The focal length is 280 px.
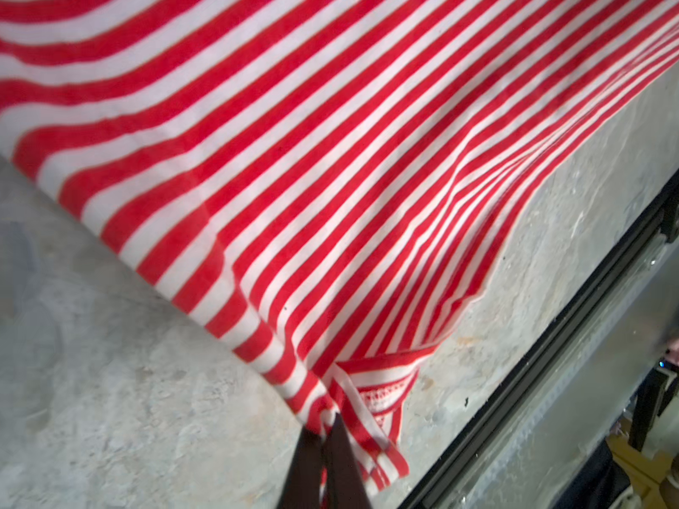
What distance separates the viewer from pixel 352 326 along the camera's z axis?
0.436 ft

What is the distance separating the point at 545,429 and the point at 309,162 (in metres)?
0.47

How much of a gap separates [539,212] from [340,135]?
0.18 m

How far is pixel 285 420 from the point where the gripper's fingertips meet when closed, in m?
0.07

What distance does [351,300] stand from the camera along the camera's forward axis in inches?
5.10

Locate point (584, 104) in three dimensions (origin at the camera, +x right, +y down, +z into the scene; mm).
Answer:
(135, -78, 169)

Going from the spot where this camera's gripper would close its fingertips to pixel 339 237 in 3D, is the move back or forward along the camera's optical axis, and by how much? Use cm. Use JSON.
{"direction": "forward", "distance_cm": 2.4}

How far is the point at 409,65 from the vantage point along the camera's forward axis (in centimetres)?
11.5

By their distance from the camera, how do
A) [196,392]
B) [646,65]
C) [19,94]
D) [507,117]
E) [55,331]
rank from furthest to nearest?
[646,65] → [507,117] → [196,392] → [55,331] → [19,94]

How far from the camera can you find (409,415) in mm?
220

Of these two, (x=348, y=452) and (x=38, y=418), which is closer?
(x=348, y=452)

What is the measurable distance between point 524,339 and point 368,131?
10.14 inches

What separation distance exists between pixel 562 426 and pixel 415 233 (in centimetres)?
47.5

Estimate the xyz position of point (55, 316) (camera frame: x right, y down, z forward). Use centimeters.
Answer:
(-9.4, 1.9, 8.8)

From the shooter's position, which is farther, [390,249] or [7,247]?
[390,249]

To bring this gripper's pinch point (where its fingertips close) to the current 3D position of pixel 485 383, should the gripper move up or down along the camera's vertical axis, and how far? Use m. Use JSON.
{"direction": "down", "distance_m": 0.057}

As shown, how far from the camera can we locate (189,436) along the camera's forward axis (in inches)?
5.03

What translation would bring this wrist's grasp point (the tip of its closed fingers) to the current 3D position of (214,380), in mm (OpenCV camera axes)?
(-51, 2, 31)

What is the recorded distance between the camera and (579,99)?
0.17m

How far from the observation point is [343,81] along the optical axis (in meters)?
0.10

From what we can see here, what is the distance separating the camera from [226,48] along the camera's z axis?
0.08 meters

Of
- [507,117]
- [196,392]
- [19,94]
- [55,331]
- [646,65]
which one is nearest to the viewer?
[19,94]

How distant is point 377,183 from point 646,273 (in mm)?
451

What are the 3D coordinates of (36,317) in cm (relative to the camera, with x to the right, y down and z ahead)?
(-9.8, 1.9, 8.6)

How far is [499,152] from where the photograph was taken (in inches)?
5.96

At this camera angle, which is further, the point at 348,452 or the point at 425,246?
the point at 425,246

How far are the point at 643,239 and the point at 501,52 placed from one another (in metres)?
0.34
